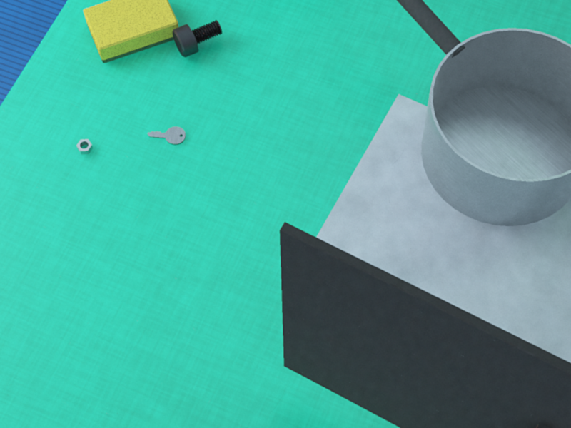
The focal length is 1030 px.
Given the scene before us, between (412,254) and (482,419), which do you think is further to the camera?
(412,254)

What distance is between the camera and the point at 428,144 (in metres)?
1.18

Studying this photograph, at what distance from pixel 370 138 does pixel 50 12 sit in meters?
1.13

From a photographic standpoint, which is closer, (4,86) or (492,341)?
(492,341)

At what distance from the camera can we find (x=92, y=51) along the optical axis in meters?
1.32

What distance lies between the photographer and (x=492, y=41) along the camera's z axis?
3.932 feet

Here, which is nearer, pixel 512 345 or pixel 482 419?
pixel 512 345

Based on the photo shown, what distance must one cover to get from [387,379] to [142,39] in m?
0.59

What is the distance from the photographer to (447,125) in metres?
1.26

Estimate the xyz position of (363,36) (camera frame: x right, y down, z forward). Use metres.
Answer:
(0.100, -0.228, 1.324)

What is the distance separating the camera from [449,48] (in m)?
1.18

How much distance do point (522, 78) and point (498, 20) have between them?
0.11 metres

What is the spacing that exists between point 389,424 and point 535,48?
18.36 inches

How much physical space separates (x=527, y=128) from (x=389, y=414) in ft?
1.42

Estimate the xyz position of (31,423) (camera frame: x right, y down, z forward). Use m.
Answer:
(-0.271, 0.224, 1.103)

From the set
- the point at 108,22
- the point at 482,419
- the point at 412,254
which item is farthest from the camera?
the point at 108,22

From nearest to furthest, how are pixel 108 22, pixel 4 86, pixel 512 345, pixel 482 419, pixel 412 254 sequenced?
pixel 512 345 < pixel 482 419 < pixel 412 254 < pixel 108 22 < pixel 4 86

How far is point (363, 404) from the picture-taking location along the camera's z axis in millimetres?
1022

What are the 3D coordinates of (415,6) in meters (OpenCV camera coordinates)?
(0.149, -0.238, 1.186)

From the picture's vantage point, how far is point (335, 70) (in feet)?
4.27

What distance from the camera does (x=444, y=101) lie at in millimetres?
1262

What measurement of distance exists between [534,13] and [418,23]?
22.7cm

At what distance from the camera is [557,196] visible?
1151 mm
